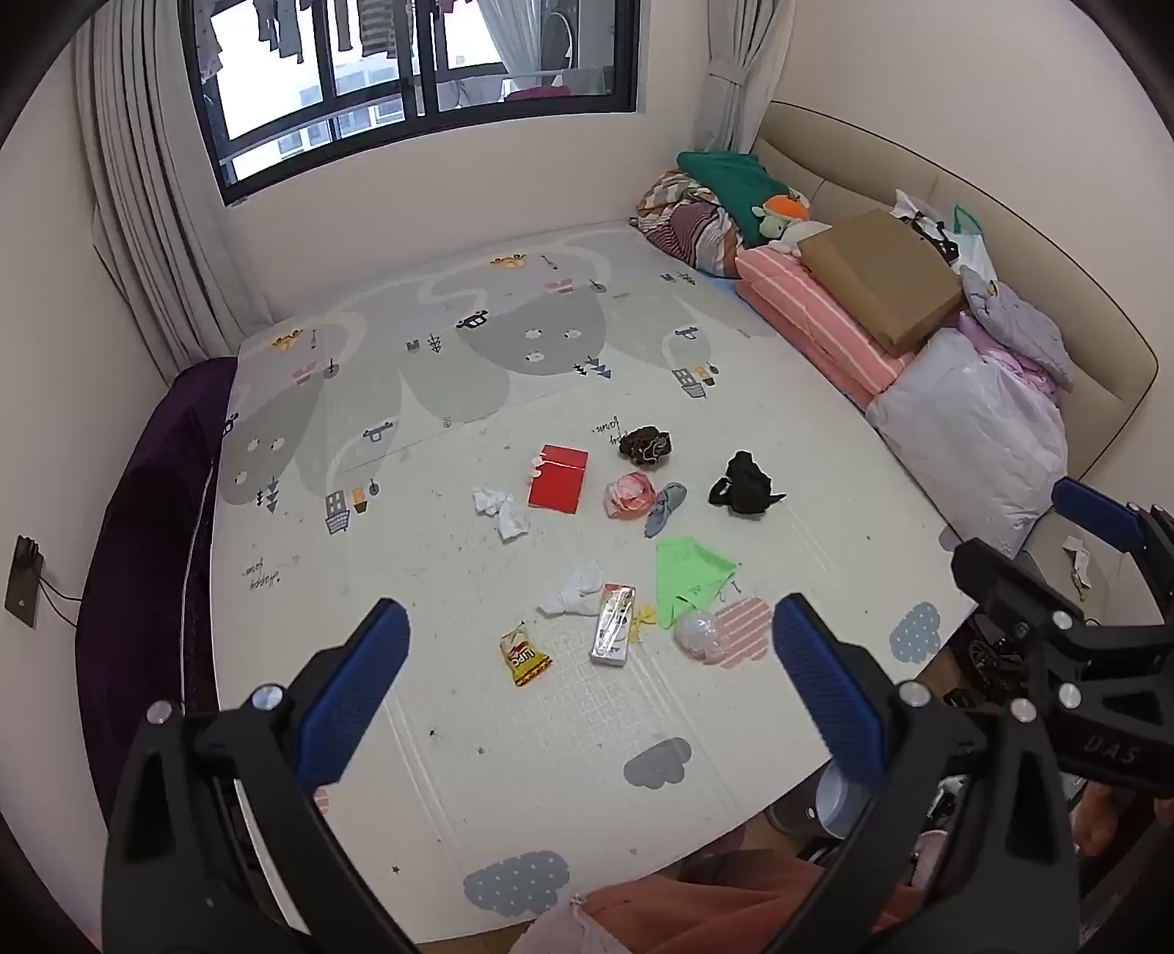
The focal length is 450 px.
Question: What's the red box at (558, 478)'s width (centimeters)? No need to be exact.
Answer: 9cm

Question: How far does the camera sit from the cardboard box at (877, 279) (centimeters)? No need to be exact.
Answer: 87cm

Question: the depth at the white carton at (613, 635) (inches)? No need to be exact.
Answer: 27in

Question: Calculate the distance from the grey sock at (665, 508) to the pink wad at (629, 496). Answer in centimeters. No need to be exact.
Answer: 7cm

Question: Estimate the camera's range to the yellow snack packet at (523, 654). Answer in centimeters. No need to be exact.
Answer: 66cm

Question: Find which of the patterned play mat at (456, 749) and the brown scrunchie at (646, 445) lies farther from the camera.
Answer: the brown scrunchie

